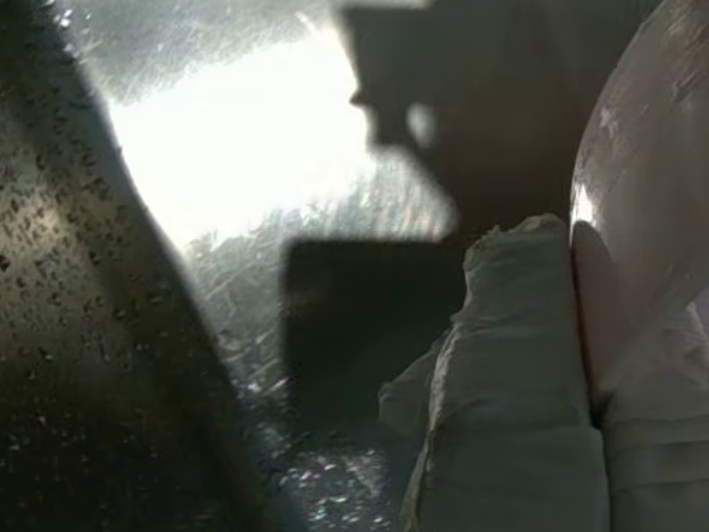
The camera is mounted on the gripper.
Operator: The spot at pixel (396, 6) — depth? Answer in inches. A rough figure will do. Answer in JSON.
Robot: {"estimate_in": 9}
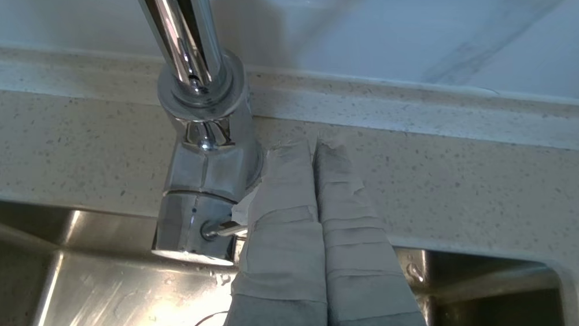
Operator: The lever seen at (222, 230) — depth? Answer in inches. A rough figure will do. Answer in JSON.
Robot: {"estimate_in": 8}
